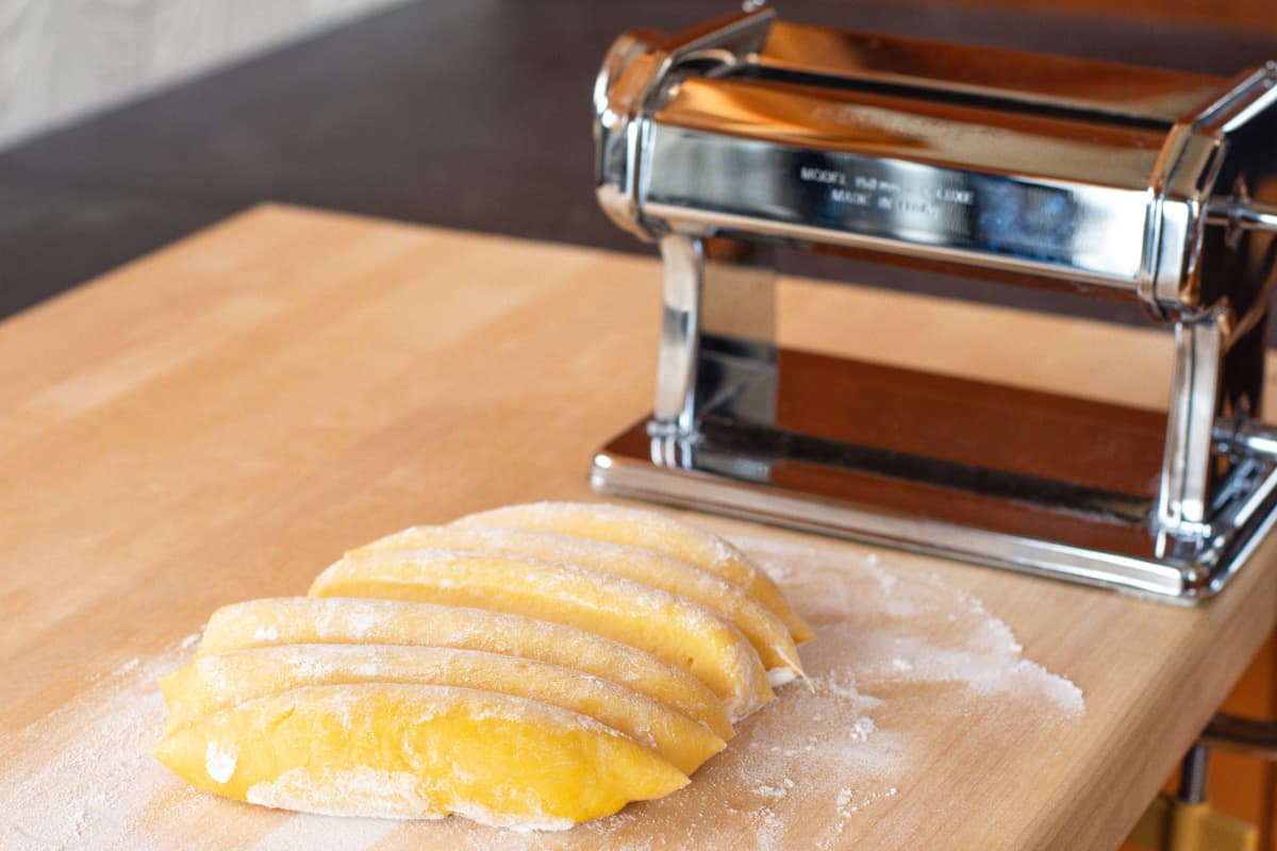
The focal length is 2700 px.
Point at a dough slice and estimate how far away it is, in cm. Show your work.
Position in the image: (432, 667)
Edge pixels: (167, 676), (723, 744)
Size in pixels = √((723 - 167)² + (744 - 676)²) = 560 px
Actual size ≈ 14.2 cm
Depth = focal length · actual size / size in pixels = 2700 · 14.2 / 560 = 68.5 cm
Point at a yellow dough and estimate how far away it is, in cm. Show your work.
Position in the image: (490, 671)
Edge pixels: (167, 722), (806, 626)
Size in pixels = √((806 - 167)² + (722 - 626)²) = 646 px
Actual size ≈ 16.5 cm
Depth = focal length · actual size / size in pixels = 2700 · 16.5 / 646 = 69.0 cm
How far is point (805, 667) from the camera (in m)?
0.746
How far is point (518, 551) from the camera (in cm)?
75.0
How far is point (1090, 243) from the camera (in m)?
0.758
